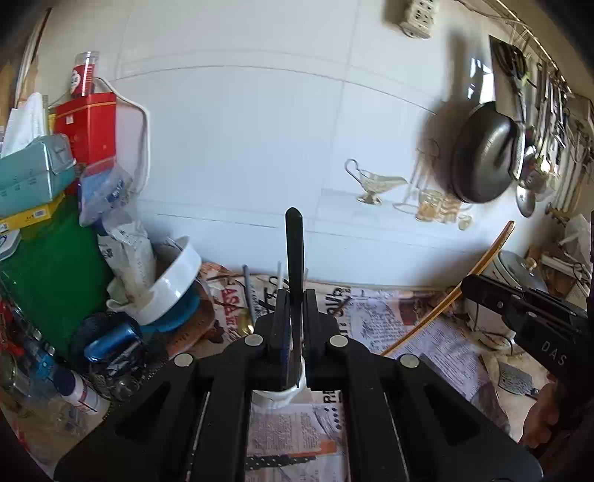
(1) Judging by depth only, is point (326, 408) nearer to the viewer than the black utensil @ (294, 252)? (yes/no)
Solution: No
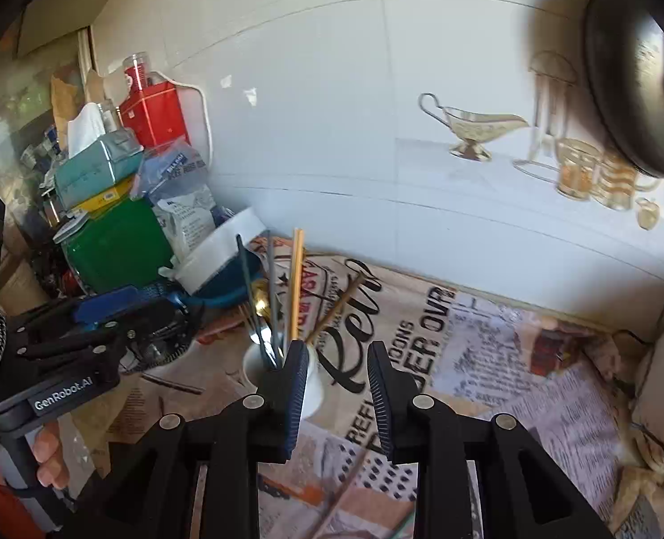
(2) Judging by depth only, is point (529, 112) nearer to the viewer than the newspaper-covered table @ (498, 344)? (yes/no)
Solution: Yes
